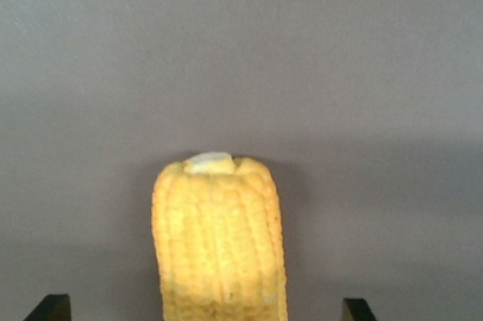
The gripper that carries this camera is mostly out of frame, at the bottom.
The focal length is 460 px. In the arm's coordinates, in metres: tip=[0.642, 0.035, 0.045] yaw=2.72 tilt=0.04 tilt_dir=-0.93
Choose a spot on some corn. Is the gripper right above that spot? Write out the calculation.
Corn: pixel (220, 282)
Where the gripper would land: (211, 305)
Error right in the picture ≈ 0.004 m
Error up in the picture ≈ 0.009 m
Picture right, in the arm's axes = (cos(yaw), sin(yaw)) = (cos(2.72), sin(2.72)) = (-0.912, 0.409)
Picture up, in the arm's axes = (-sin(yaw), cos(yaw)) = (-0.409, -0.912)
Move = error right × picture right + error up × picture up = 0.004 × (-0.912, 0.409) + 0.009 × (-0.409, -0.912) = (-0.007, -0.007) m
New position = tip + move = (0.642, 0.035) + (-0.007, -0.007) = (0.635, 0.028) m
Length of the move = √((-0.007)² + (-0.007)²) = 0.010 m
Lined up (within 0.02 m)? 0.010 < 0.02, so yes
